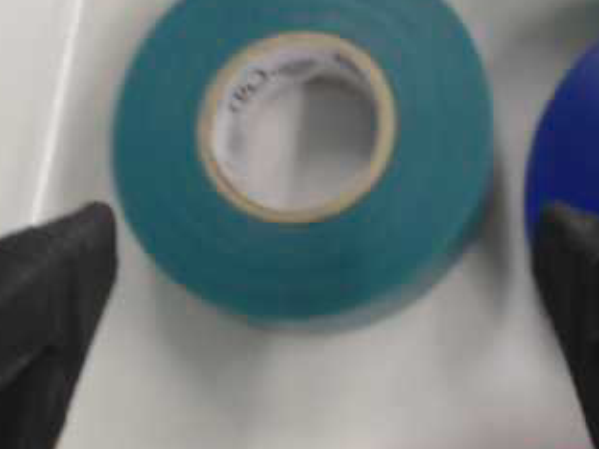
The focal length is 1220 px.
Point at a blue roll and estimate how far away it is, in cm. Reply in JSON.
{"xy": [358, 258], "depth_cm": 21.6}
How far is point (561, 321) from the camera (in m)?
0.16
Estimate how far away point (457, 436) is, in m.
0.23
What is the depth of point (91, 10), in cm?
25.1
